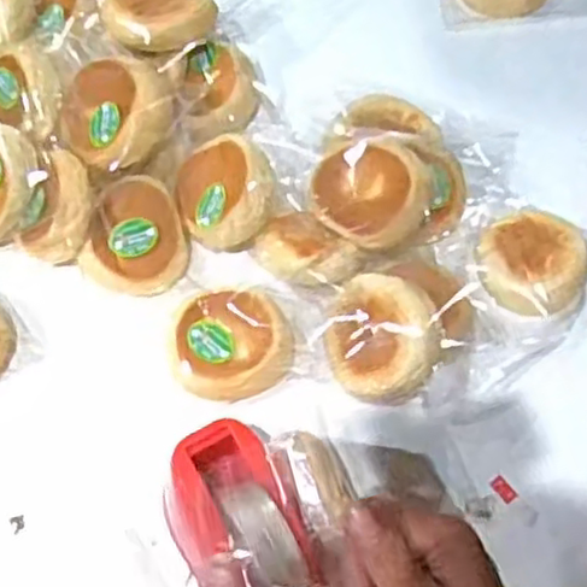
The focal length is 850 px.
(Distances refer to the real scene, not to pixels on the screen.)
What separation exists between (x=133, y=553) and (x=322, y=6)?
56.8cm

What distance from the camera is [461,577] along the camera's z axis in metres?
0.383

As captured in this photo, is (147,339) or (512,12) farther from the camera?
(512,12)

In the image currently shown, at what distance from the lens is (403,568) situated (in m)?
0.376

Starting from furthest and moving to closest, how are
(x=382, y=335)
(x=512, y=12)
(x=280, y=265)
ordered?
(x=512, y=12) → (x=280, y=265) → (x=382, y=335)

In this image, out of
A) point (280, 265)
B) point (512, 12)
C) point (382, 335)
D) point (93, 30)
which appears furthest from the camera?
point (512, 12)

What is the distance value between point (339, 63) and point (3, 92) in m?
0.321

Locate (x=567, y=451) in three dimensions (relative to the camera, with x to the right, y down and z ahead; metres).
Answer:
(0.211, 0.122, 0.665)

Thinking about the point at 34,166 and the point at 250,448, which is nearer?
the point at 250,448

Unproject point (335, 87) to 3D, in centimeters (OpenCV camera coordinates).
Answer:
(4.0, -19.6, 81.2)

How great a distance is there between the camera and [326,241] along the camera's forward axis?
68.1 centimetres

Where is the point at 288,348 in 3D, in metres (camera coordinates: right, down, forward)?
(-0.004, 0.043, 0.656)

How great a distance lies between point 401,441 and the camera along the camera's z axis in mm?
655

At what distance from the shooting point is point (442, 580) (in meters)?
0.378

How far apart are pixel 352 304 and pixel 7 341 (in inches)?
10.65

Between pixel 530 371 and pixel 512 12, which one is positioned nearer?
pixel 530 371

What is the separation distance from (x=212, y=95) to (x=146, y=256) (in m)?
0.175

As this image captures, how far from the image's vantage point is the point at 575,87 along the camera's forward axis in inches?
33.44

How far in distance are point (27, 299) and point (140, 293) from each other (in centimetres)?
9.4

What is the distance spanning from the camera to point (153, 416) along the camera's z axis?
641 millimetres

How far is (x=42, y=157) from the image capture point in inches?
26.29

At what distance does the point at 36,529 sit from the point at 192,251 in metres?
0.256

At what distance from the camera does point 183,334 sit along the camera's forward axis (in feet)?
2.139
